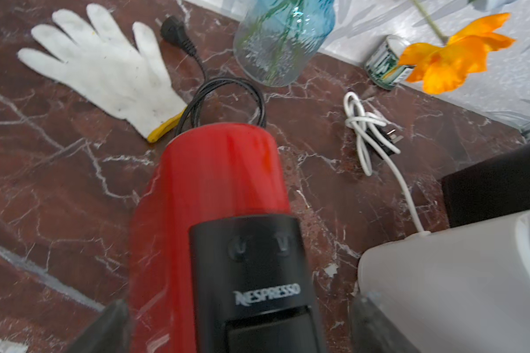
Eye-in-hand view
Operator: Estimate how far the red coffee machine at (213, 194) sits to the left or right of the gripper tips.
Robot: Something like 0.014 m to the left.
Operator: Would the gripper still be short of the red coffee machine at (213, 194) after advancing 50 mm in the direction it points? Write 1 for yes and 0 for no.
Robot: 1
